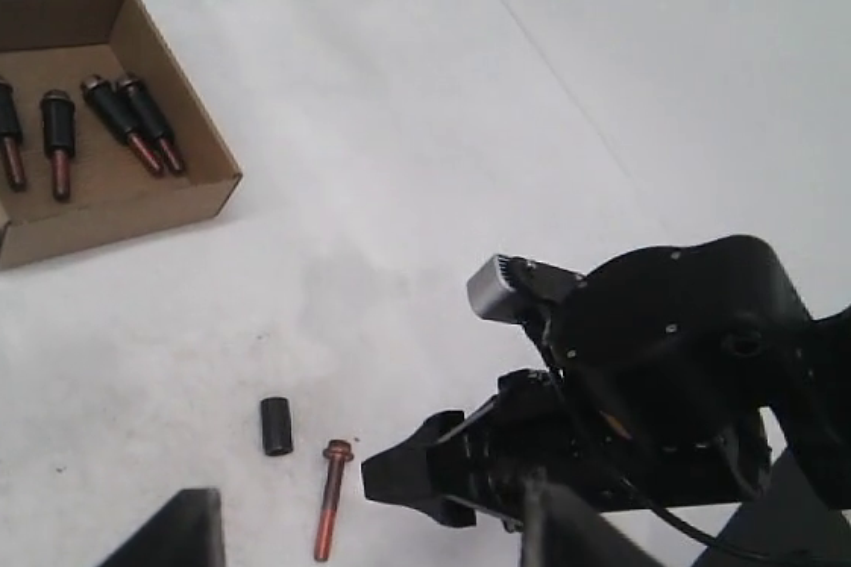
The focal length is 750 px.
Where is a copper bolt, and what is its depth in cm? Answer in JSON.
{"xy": [337, 454], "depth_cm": 46.7}
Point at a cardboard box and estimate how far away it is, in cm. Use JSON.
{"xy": [43, 44], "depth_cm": 48.8}
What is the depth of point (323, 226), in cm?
55.6
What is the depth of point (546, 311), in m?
0.35
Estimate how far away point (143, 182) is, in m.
0.49
